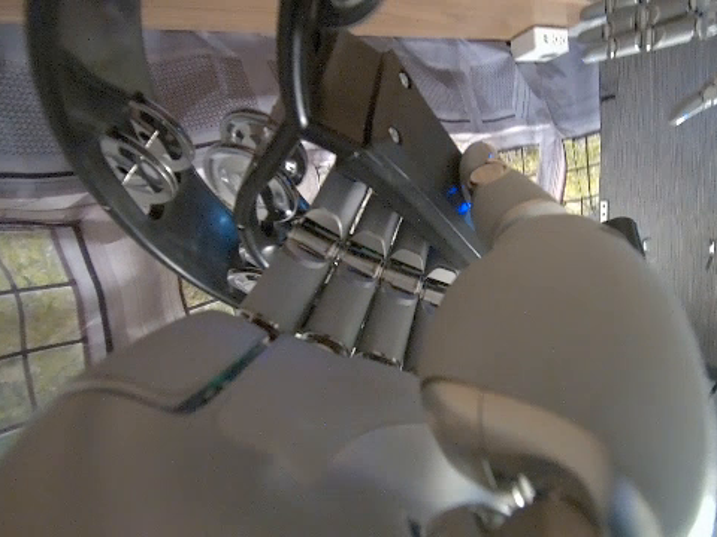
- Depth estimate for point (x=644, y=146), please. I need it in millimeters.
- About 1494 mm
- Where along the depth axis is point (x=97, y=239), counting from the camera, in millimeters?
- About 486 mm
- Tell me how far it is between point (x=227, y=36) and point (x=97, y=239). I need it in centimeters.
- About 32.9 cm
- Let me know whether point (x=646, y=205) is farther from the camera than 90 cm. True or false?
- True
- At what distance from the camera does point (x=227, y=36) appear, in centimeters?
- About 54.6 cm
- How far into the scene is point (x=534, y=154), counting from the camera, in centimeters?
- About 83.0 cm
